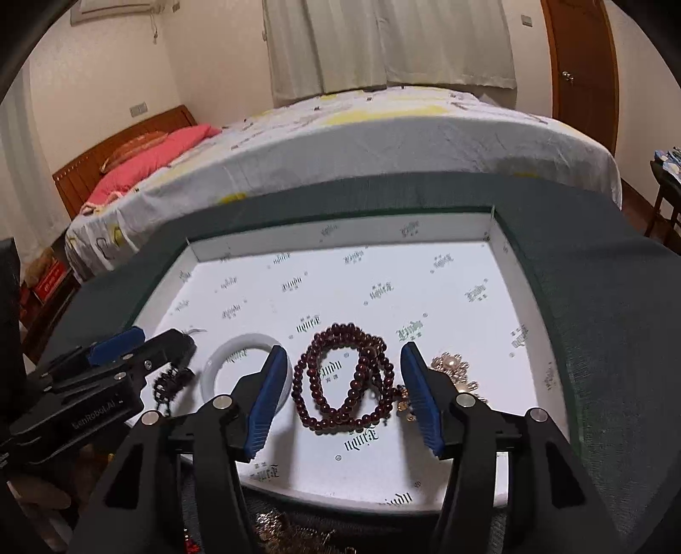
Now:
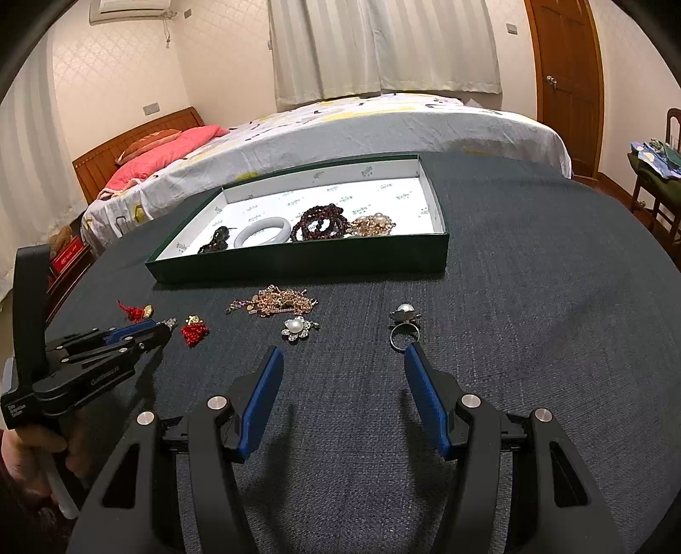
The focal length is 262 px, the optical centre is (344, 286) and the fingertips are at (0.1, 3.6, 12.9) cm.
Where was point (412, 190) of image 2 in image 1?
[487, 275]
